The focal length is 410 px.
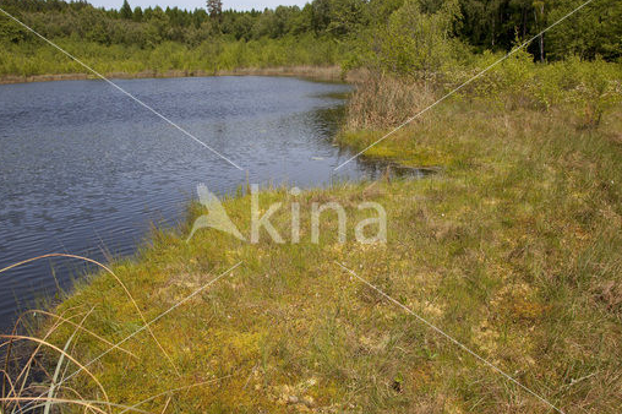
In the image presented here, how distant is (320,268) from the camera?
5.99 meters

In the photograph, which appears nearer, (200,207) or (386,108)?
(200,207)

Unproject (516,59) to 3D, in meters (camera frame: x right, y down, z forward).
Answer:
(7.96, -5.74, 16.68)

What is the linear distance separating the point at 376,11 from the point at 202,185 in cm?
1669

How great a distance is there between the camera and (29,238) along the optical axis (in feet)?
26.7

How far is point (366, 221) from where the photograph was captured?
24.6 ft

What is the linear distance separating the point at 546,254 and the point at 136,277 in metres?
5.95

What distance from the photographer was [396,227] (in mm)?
7218

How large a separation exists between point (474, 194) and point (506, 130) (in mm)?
5876

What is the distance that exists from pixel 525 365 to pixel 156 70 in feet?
230

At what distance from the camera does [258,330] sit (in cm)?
469

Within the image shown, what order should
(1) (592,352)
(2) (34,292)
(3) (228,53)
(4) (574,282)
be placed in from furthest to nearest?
1. (3) (228,53)
2. (2) (34,292)
3. (4) (574,282)
4. (1) (592,352)

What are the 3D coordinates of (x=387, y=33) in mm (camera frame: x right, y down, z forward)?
(3488, -7965, 19393)

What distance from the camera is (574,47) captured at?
32831 millimetres

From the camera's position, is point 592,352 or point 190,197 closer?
point 592,352

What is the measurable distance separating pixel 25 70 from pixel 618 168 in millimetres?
62707

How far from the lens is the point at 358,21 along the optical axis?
2389cm

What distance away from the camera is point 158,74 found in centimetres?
6362

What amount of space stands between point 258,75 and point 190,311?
61482 millimetres

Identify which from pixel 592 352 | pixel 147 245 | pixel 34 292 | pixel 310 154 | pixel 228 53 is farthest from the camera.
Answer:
pixel 228 53

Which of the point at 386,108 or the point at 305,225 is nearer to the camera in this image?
the point at 305,225

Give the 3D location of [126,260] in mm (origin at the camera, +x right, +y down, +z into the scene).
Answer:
(-3049, 881, 6642)

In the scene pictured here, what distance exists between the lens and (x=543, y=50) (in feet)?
135
